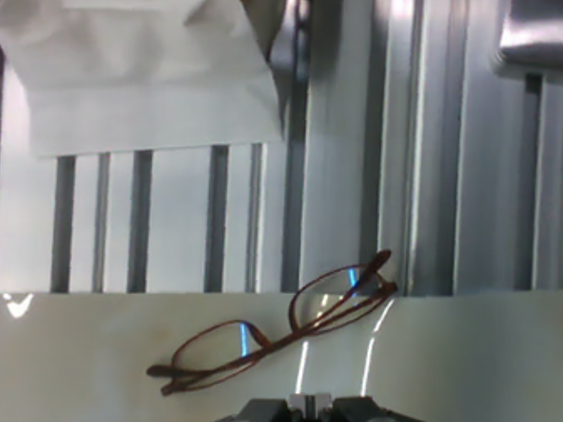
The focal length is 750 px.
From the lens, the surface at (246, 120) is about 387 mm away.
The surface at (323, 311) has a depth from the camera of 386 mm.
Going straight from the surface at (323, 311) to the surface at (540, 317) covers 110 mm.
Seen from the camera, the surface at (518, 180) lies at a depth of 379 mm.
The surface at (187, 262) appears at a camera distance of 395 mm.
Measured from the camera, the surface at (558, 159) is 376 mm away.
